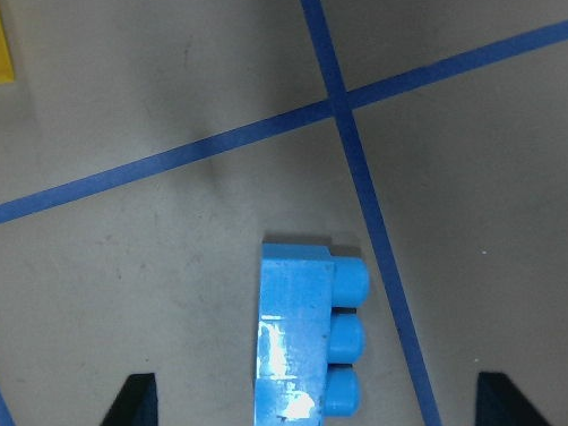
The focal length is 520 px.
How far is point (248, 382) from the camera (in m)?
0.31
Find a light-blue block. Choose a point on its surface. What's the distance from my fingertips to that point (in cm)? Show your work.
Where the fingertips would meet: at (319, 382), depth ≈ 16.0 cm
Light-blue block: at (307, 338), depth ≈ 27.2 cm
Forward = object depth − fingertip depth = 27.2 − 16.0 = 11.2 cm
Right of the fingertips ≈ 0.2 cm
Down from the fingertips ≈ 1.7 cm
Total distance = √(forward² + right² + down²) = √(11.2² + 0.2² + 1.7²) = 11.3 cm
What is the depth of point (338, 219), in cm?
29.4
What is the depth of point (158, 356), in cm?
30.4
